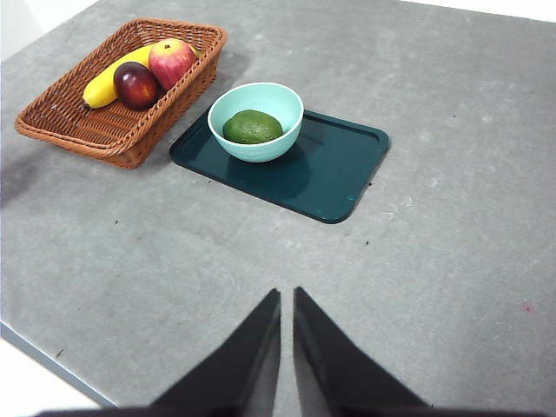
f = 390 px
The point at [103, 18] lies at a distance from the bowl at [261, 152] of about 593 mm.
Relative to the camera, the dark tray at [334, 178] sits at a depth of 485 mm.
The bowl at [261, 152] sits 466 mm from the camera.
The point at [491, 215] and the point at [469, 67] differ in depth, and the closer of them is the point at [491, 215].
